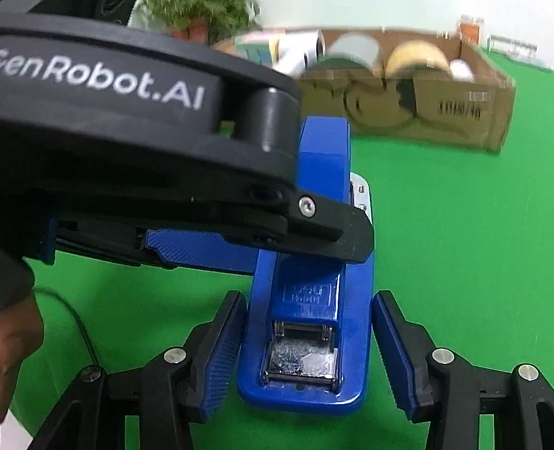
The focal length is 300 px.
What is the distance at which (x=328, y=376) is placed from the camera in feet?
0.308

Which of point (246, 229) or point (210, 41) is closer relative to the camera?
point (246, 229)

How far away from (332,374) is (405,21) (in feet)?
3.417

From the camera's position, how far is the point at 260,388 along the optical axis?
9.5 cm

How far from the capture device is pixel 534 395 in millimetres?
46

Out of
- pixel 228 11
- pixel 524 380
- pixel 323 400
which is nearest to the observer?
pixel 524 380

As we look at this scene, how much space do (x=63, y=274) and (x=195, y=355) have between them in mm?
201

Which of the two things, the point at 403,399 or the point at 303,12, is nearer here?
the point at 403,399

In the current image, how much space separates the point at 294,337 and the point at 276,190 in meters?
0.065

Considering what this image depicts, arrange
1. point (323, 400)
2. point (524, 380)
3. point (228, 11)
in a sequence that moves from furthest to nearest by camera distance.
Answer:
point (228, 11)
point (323, 400)
point (524, 380)

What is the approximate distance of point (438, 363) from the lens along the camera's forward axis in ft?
0.223

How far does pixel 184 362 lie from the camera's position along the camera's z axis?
0.245 ft

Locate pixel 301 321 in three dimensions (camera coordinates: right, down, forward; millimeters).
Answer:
(8, 32, 98)

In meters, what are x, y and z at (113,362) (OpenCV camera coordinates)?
(-0.100, 0.082, 0.150)

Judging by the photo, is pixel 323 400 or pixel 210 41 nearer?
pixel 323 400

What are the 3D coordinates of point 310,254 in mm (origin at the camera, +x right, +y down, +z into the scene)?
(10, 9, 88)

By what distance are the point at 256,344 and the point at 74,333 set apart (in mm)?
152

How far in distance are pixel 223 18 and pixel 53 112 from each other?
3.659 ft

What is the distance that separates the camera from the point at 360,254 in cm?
9.7

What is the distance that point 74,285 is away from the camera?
197 millimetres

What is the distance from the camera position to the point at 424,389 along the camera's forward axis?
64 mm

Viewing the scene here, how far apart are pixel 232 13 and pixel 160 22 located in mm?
284

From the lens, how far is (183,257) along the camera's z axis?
0.402 ft
